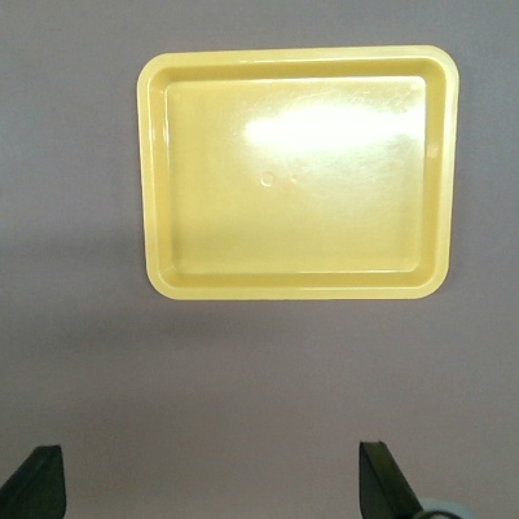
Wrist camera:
> What lateral correction lines the TCP up with the yellow tray near x=298, y=177? Roughly is fine.
7 cm right.
> For the gripper to line up with the yellow tray near x=298, y=177, what vertical move in the gripper frame is needed? Roughly is fine.
12 cm up.
